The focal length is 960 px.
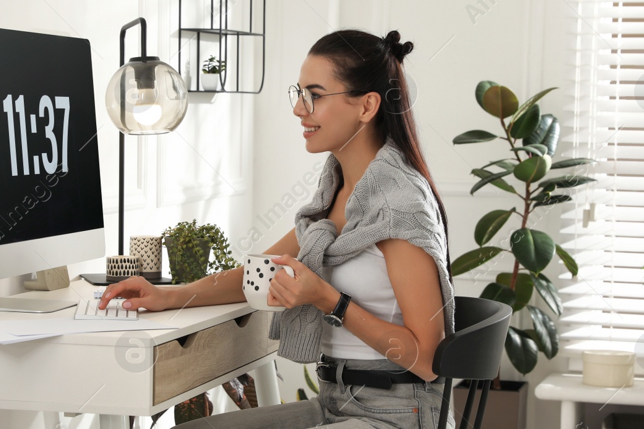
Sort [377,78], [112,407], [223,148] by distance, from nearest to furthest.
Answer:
[112,407] → [377,78] → [223,148]

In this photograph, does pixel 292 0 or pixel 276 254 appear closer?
pixel 276 254

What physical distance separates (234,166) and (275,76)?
1.42 feet

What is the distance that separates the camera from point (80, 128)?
201 cm

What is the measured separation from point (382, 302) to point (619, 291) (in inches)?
80.0

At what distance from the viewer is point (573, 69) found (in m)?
3.55

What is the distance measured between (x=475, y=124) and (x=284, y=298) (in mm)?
2141

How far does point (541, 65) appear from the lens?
356 centimetres

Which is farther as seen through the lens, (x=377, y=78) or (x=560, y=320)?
(x=560, y=320)

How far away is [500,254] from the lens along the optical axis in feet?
11.6

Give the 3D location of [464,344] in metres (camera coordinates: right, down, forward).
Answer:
(0.24, 0.22, 1.62)

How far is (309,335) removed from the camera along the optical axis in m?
1.75

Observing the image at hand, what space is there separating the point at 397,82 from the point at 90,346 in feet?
2.54

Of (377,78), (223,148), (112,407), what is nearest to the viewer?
(112,407)

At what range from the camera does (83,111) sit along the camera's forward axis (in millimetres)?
2042

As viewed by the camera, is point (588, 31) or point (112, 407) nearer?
point (112, 407)

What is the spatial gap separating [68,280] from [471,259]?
1.60 metres

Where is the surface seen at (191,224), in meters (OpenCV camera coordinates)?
(-0.30, 0.02, 2.19)

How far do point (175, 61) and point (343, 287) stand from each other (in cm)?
142

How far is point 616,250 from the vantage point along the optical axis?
352 centimetres

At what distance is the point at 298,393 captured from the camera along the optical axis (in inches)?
131

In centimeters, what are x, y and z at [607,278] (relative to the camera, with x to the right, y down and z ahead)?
(103, 23, 353)

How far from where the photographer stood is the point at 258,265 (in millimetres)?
1655
